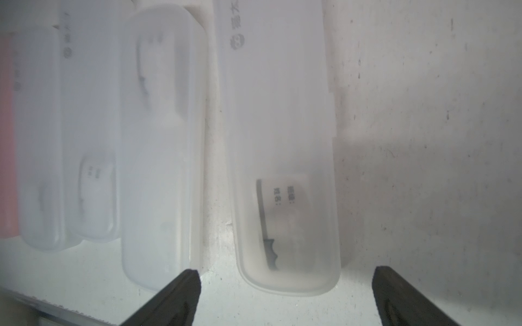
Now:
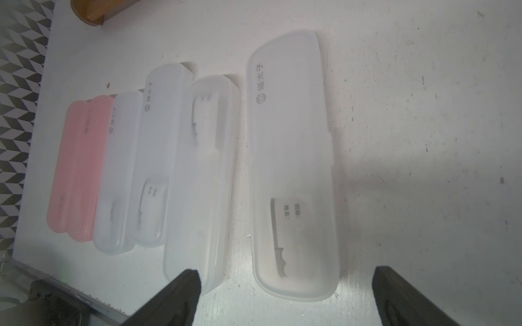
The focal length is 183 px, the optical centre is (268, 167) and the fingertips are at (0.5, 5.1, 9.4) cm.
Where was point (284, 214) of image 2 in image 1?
[275, 199]
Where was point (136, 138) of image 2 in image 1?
[59, 99]
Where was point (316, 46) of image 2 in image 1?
out of view
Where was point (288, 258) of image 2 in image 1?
[280, 250]
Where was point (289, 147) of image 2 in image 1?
[278, 112]
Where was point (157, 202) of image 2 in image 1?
[103, 187]
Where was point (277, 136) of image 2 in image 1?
[261, 97]
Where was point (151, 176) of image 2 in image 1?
[89, 152]
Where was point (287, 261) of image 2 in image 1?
[279, 253]
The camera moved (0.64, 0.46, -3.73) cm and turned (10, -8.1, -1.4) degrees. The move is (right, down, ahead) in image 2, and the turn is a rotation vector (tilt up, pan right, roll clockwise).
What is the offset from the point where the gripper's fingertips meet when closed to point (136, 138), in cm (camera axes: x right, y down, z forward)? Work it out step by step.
Same point in image 1: (59, 99)
Lens distortion: small
Corrected for the turn = (59, 99) rotated by (-10, 8.1, 1.4) degrees = (119, 136)
Disparity in x = 119 - 136 = -17 px
Pixels from centre = 119 - 268 = -149 px
Depth = (focal length * move right - pixels from centre * move ahead) / disparity = (183 * 0.64 - (-149) * (-3.73)) / (-17) = (117.12 - 555.77) / (-17) = -438.65 / (-17) = 25.8 cm
Right of the camera ~ -18.7 cm
Down from the camera ~ -3.8 cm
From the fingertips = (right, down, depth) - fingertips = (-18.7, -3.8, 25.8) - (0.5, 5.1, 9.4) = (-19.2, -8.9, 16.4) cm
Would closing now pinch that exact spot? no
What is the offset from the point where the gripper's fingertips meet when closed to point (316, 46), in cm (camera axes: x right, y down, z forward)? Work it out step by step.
Same point in image 1: out of view, so can't triangulate
Estimated depth ~ 16.7 cm
Right of the camera ~ 4.4 cm
Down from the camera ~ -10.3 cm
From the fingertips = (right, down, depth) - fingertips = (4.4, -10.3, 16.7) - (0.5, 5.1, 9.4) = (3.9, -15.4, 7.3) cm
Would closing now pinch that exact spot? no
